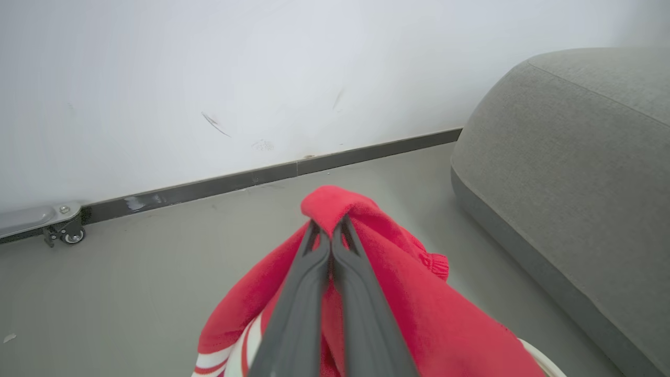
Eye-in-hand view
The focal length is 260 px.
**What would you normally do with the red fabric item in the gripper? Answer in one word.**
Wear

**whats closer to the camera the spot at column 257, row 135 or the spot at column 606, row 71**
spot at column 606, row 71

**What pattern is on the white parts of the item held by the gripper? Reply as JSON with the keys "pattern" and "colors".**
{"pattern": "stripes", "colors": ["red", "white"]}

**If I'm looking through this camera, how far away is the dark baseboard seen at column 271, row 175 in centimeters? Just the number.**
64.0

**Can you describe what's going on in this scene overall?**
A dark gripper is pinching a piece of fabric and holding it up above a plain grey floor. Behind it is a pale wall with a few scuff marks and a dark baseboard. A grey upholstered piece stands on the right, and part of a caster wheel shows on the left.

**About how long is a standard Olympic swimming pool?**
A standard Olympic swimming pool is 50 metres long.

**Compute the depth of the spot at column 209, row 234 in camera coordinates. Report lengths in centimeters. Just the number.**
52.7

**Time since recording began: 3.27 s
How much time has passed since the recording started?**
3.27 seconds

